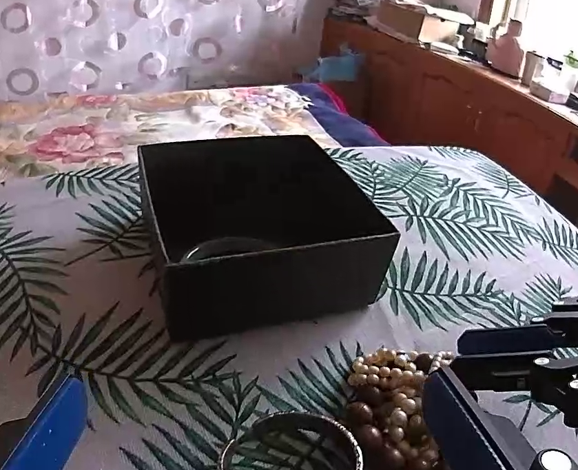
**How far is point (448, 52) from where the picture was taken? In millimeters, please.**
1613

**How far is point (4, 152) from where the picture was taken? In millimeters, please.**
919

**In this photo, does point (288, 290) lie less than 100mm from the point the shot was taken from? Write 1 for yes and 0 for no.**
0

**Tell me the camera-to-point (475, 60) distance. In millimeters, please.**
1625

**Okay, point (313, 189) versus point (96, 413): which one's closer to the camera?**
point (96, 413)

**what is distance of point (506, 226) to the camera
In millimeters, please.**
377

